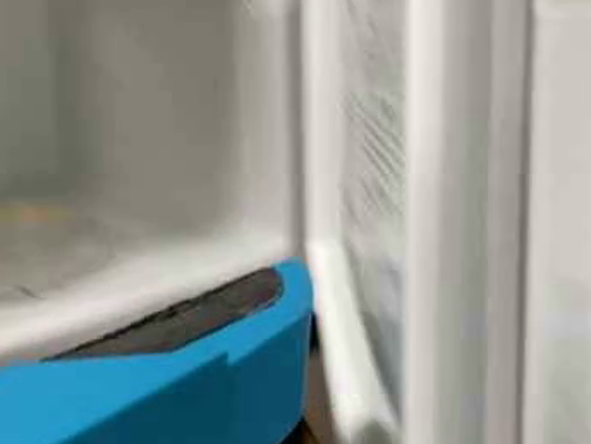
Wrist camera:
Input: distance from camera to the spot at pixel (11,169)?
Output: Somewhere near 54.1 cm.
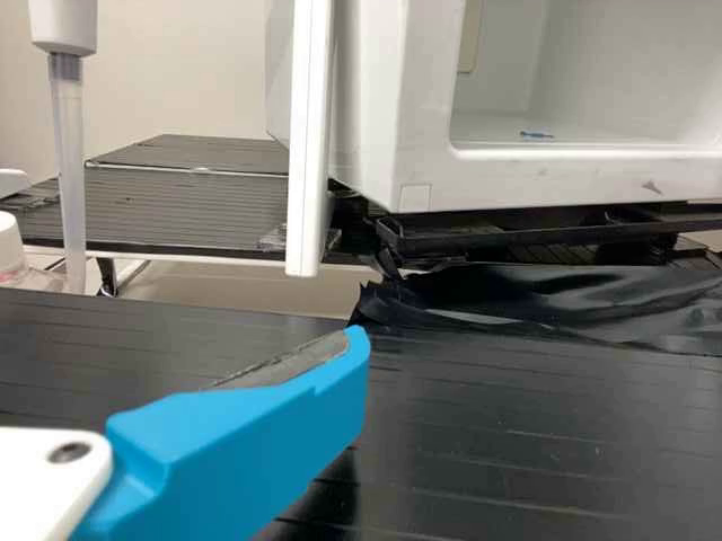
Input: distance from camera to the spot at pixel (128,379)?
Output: Somewhere near 23.0 cm.
